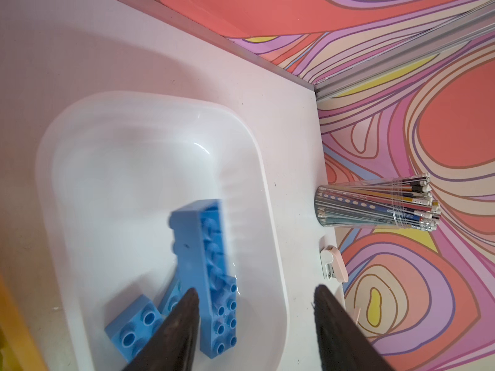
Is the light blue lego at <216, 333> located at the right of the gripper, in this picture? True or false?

False.

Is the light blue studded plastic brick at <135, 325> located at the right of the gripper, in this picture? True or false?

False.

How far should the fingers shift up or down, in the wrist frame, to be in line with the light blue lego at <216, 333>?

Down: 5.0 in.

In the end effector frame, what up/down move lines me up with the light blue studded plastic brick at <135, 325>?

Down: 2.7 in.

